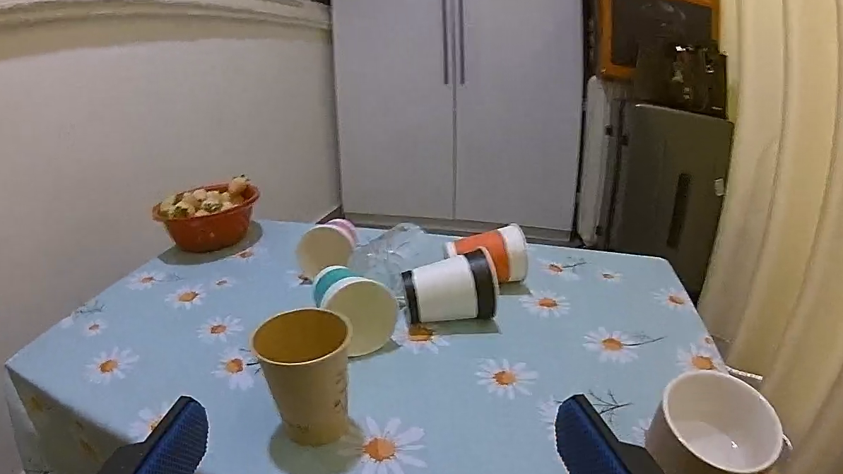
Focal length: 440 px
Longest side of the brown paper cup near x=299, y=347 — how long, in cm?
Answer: 10.1
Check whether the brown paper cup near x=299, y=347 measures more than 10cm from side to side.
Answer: No
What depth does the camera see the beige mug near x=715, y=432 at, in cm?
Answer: 24.4
